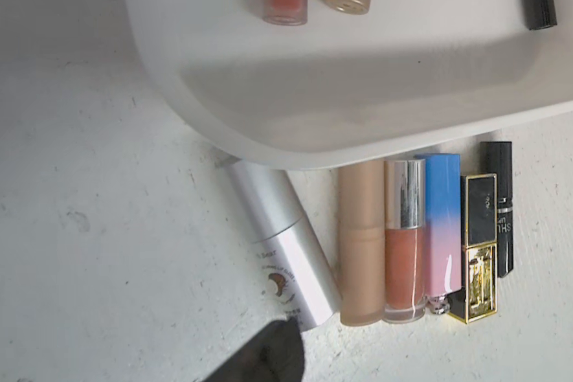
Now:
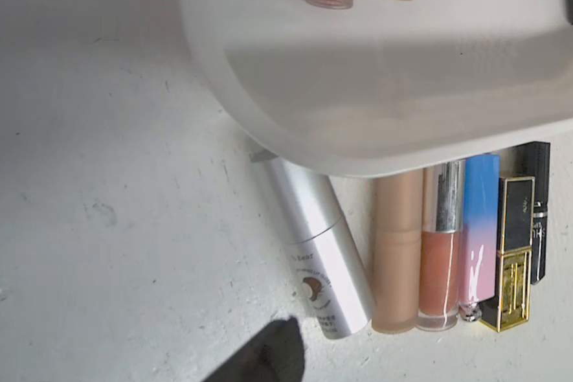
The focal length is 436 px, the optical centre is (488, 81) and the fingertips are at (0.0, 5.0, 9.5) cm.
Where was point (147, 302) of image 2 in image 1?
[120, 302]
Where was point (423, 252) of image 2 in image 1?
[387, 248]
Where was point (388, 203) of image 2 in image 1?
[350, 203]
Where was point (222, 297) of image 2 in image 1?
[193, 296]
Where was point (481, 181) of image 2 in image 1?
[442, 180]
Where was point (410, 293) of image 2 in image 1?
[376, 287]
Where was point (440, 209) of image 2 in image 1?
[402, 207]
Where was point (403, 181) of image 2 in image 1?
[365, 182]
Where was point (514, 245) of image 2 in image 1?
[479, 239]
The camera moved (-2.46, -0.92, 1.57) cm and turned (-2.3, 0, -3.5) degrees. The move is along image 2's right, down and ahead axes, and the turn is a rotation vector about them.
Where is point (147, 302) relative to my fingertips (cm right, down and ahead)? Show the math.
Match in image 1: (120, 302)
Lens distortion: small
With the camera's turn undone = (120, 302) rotated by (2.3, 0, 3.5) degrees = (115, 258)
Disparity in y = 258 - 302 = -44 px
Pixels from centre = 258 - 81 = 177 px
Depth = (focal length × move down - pixels from centre × move ahead) / disparity = (436 × (-0.92) - 177 × 1.57) / (-44) = (-401.12 - 277.89) / (-44) = -679.01 / (-44) = 15.4 cm
Right of the camera ≈ -12.2 cm
Down from the camera ≈ 7.3 cm
From the fingertips = (right, down, depth) - fingertips = (-12.2, 7.3, 15.4) - (0.0, 5.0, 9.5) = (-12.2, 2.3, 5.9) cm
Would closing now pinch that exact spot? no
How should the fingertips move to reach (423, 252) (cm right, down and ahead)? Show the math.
Match in image 1: (387, 248)
Lens distortion: small
With the camera's turn undone = (387, 248) rotated by (2.3, 0, 3.5) degrees = (379, 222)
Disparity in x = 379 - 423 = -44 px
Pixels from centre = 379 - 488 = -109 px
Depth = (focal length × move right - pixels from centre × move ahead) / disparity = (436 × (-2.46) - (-109) × 1.57) / (-44) = (-1072.56 - (-171.13)) / (-44) = -901.43 / (-44) = 20.5 cm
Right of the camera ≈ -3.1 cm
Down from the camera ≈ 7.5 cm
From the fingertips = (right, down, depth) - fingertips = (-3.1, 7.5, 20.5) - (0.0, 5.0, 9.5) = (-3.1, 2.5, 11.0) cm
Would closing now pinch that exact spot? no
